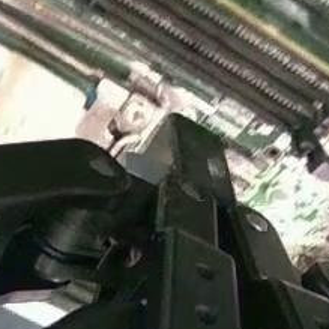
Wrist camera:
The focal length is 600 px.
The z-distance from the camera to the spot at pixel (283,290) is 10.1 centimeters.
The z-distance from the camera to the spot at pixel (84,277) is 11.2 centimeters.
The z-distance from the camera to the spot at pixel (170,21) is 16.9 centimeters.
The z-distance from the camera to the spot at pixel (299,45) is 16.4 centimeters.
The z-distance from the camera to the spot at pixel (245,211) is 13.4 centimeters.
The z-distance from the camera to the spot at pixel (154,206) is 11.8 centimeters.
